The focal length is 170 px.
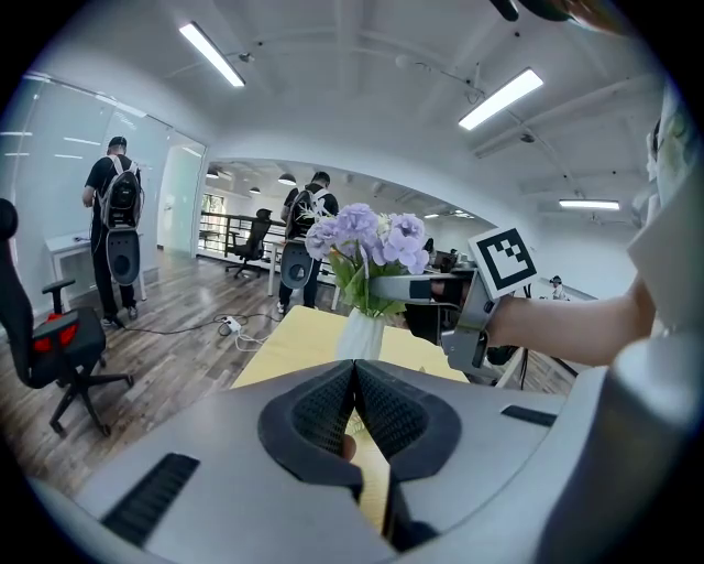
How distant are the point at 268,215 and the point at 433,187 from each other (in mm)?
3388

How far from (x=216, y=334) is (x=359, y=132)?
4.096 metres

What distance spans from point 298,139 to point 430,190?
296.2 centimetres

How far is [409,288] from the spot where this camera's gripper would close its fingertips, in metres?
0.103

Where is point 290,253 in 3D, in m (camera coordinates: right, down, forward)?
(-0.643, -0.250, 1.638)

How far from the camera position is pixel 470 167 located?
304.3 centimetres

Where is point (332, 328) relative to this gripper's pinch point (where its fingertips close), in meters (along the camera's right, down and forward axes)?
(-0.085, 0.133, 0.485)

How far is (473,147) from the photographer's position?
9.222 feet

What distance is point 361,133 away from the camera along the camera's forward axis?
2769 millimetres

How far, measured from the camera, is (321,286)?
126.91 inches

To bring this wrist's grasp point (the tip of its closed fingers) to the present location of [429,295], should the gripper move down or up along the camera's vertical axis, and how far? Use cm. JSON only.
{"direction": "up", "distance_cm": 3.4}

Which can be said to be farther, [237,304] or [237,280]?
[237,280]

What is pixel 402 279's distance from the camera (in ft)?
0.628

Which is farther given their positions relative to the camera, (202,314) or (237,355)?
(202,314)

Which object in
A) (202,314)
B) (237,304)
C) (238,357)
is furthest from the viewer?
(237,304)

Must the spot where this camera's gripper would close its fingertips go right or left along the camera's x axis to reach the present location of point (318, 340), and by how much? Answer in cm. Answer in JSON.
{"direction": "left", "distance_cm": 12.1}

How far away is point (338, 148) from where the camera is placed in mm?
2837

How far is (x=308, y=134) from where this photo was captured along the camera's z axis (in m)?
2.703

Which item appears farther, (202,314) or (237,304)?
(237,304)

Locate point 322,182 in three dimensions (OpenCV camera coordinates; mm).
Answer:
(-335, -1043, 1649)

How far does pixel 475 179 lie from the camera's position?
3127 millimetres

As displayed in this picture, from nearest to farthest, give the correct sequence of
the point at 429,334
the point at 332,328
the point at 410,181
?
the point at 429,334 < the point at 332,328 < the point at 410,181

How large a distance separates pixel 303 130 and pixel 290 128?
0.274 m

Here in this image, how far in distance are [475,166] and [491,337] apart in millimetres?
4861

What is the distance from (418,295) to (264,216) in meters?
3.069

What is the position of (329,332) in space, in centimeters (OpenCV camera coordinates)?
(-8.6, 19.2, 57.2)

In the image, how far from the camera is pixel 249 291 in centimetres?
234.8
